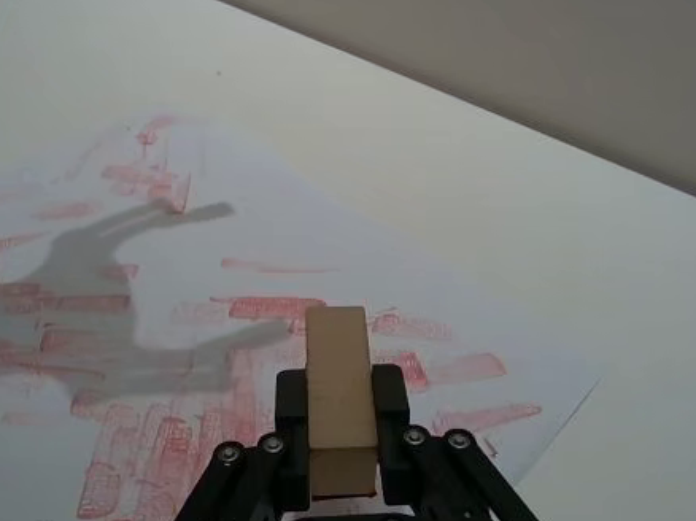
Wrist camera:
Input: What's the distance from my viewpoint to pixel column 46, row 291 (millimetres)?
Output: Roughly 266mm
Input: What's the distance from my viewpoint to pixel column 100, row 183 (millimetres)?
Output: Roughly 323mm
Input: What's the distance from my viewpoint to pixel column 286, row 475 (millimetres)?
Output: Roughly 145mm
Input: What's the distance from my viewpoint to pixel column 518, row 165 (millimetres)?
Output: Roughly 362mm
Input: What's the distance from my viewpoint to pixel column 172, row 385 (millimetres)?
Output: Roughly 235mm
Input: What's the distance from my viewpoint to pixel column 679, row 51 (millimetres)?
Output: Roughly 331mm
